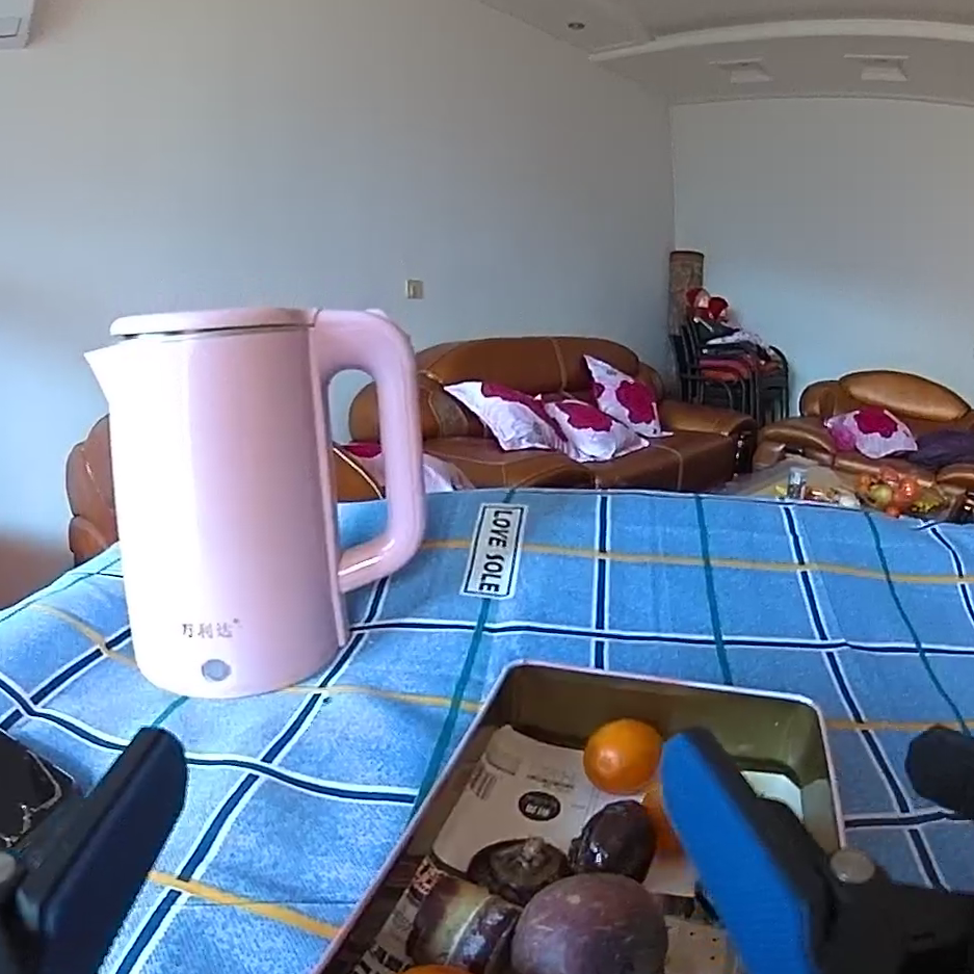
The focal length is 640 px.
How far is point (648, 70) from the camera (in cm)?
309.5
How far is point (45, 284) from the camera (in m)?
1.71
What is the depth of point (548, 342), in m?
3.05
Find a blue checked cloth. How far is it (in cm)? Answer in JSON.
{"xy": [897, 626], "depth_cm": 35.2}
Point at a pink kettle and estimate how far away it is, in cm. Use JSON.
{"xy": [233, 564], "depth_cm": 33.4}
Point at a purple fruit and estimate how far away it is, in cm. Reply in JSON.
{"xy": [591, 940], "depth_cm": 14.9}
